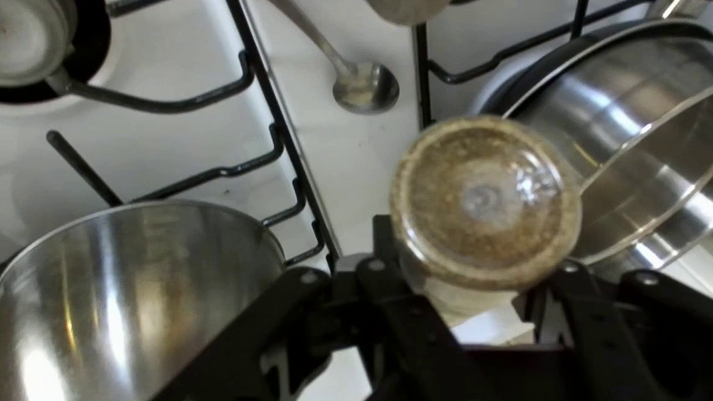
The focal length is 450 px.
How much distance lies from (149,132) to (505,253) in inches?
10.08

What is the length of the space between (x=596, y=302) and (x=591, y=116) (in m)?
0.181

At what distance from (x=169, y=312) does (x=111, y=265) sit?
0.044 metres

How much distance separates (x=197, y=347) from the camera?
248 mm

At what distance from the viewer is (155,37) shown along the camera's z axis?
255 mm

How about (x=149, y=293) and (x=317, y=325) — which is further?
(x=149, y=293)

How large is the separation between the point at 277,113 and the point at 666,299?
25.3 centimetres

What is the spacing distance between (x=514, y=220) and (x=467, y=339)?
39.7 centimetres

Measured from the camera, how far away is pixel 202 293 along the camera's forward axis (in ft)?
0.863

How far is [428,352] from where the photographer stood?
0.280 ft

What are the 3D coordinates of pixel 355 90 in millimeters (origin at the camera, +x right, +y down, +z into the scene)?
(0, -75, 305)

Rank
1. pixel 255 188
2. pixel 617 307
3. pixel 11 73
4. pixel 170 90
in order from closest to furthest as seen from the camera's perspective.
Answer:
1. pixel 617 307
2. pixel 11 73
3. pixel 170 90
4. pixel 255 188

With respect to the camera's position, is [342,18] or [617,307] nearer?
[617,307]

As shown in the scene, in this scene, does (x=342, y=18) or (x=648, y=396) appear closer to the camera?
(x=648, y=396)

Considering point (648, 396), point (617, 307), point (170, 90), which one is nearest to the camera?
point (648, 396)

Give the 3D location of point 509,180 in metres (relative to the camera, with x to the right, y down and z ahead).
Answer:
(0.039, -0.005, 0.116)

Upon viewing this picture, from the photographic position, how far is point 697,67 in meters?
0.246

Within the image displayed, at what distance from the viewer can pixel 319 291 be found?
11.4cm

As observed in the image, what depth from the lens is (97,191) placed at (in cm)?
30.4

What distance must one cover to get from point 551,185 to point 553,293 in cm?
2.7

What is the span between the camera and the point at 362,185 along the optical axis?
0.387 metres

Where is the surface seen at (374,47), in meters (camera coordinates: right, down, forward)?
(0.012, -0.100, 0.292)

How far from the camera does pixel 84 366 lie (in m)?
0.236
